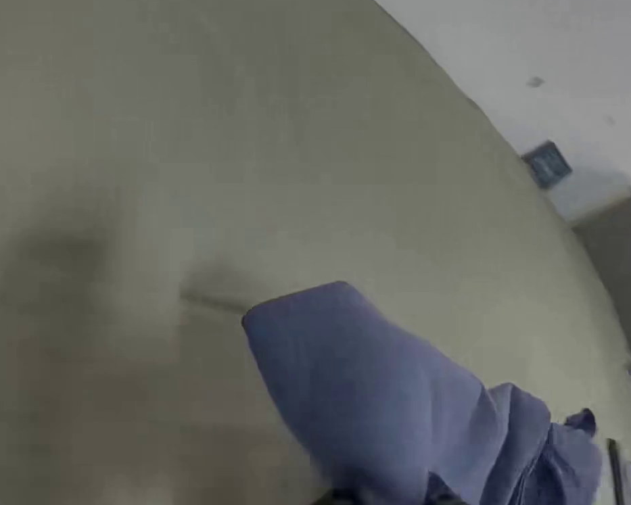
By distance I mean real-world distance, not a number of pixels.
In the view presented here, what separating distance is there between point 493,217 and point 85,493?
0.566m

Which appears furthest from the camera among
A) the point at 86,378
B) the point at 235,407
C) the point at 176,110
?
the point at 176,110

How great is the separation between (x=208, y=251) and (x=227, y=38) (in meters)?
0.202

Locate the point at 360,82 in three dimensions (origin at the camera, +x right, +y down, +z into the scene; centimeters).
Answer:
(4.4, -20.0, 42.5)

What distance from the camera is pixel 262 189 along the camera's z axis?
0.230 m

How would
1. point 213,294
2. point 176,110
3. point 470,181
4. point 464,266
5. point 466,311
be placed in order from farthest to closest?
1. point 470,181
2. point 464,266
3. point 466,311
4. point 176,110
5. point 213,294

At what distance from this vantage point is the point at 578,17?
74.6cm

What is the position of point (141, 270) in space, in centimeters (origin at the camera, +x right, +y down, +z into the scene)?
(-7.5, 0.6, 15.7)

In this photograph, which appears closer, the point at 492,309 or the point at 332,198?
the point at 332,198

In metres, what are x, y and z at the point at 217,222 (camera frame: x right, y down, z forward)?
(-0.051, -0.016, 0.196)

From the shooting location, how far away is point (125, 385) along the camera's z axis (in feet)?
0.425

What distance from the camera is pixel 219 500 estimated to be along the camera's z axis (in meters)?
0.126

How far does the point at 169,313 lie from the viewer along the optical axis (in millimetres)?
156

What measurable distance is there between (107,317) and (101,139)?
91mm

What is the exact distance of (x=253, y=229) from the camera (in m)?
0.210

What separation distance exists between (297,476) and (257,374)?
0.050m

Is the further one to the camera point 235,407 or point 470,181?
point 470,181

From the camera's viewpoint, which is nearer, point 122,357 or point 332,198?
point 122,357

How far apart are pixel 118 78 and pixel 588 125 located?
4.248 feet

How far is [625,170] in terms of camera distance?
3.545ft

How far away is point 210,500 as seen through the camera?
0.124 m

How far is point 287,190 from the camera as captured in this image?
0.799 feet

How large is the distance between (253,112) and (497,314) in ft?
1.014
